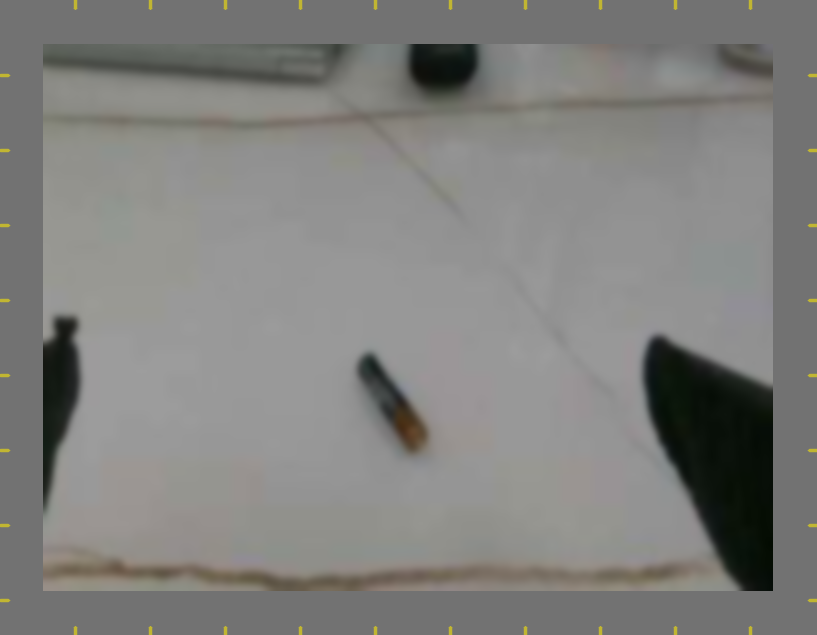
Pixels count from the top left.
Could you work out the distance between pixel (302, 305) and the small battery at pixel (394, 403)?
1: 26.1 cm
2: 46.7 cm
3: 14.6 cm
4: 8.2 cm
4

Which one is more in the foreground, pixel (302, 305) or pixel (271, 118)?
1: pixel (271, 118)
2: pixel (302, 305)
2

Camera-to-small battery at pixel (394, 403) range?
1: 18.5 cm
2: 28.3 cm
2

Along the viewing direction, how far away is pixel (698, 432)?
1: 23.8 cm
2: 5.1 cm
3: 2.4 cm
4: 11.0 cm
4

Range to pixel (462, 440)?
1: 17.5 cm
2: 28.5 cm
2

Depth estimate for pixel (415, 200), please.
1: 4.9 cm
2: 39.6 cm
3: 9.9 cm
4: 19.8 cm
2

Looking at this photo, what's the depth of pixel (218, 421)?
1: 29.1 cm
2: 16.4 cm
1

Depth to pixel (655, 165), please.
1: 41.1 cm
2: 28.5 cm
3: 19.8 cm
1

